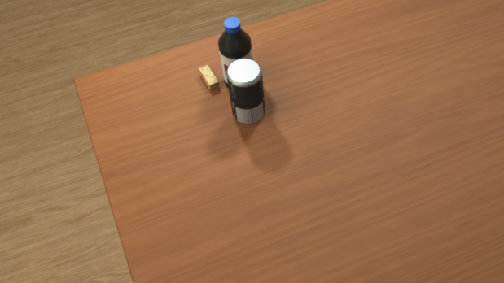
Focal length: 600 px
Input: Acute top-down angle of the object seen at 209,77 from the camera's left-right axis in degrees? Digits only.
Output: 63
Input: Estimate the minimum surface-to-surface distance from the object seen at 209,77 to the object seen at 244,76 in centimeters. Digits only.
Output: 5.8
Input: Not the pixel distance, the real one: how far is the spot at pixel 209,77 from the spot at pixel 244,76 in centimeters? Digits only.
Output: 16.1
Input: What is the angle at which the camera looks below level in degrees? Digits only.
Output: 53
